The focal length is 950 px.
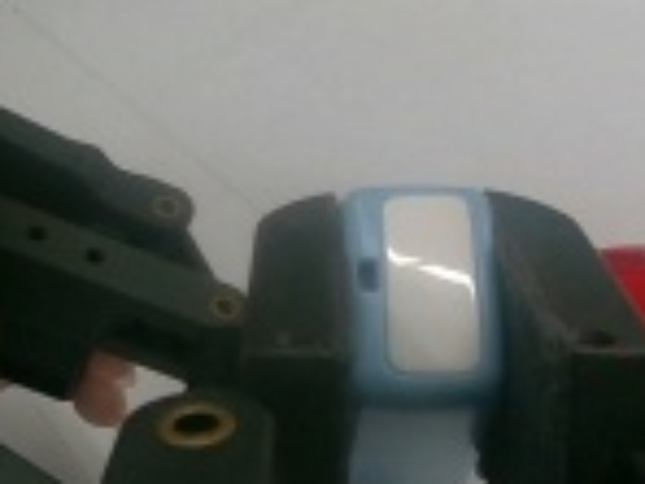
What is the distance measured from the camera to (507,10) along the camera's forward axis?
1.260 ft

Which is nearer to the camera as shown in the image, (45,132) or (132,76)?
(45,132)

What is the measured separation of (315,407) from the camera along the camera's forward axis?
2.96 inches

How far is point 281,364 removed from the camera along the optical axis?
0.244 ft

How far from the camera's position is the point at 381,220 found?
0.095 m

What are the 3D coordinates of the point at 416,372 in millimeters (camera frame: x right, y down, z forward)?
(9, 12, 86)

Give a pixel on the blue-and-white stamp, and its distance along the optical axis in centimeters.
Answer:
(429, 333), 8.8 centimeters

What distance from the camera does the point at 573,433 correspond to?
0.074 m

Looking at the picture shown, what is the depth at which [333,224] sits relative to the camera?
9.4 centimetres

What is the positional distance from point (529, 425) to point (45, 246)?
0.325 ft

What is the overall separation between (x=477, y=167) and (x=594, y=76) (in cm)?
6.5

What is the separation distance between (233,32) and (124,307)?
26.5 centimetres

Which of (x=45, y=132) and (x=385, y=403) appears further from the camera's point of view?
(x=45, y=132)

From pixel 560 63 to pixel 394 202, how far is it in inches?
10.83

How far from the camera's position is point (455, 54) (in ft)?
1.203

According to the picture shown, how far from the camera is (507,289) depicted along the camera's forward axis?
87mm

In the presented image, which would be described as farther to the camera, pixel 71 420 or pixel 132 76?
pixel 132 76

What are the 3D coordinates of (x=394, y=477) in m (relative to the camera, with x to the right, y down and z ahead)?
(0.007, 0.024, 0.097)
